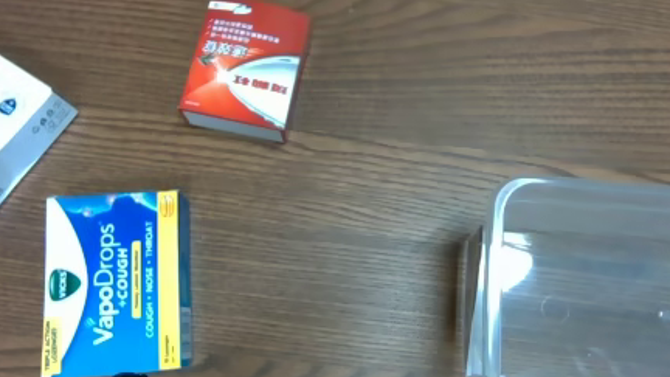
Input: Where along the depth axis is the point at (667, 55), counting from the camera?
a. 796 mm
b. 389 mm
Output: b
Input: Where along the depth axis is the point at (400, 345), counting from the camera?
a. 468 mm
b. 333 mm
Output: b
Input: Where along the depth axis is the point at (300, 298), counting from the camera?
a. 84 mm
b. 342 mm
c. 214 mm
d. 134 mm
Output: b
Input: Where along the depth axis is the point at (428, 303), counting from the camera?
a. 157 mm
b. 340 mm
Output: b
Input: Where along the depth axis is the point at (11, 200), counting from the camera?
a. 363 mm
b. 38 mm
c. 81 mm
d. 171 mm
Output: a
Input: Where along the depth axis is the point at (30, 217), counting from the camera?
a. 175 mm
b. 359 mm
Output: b
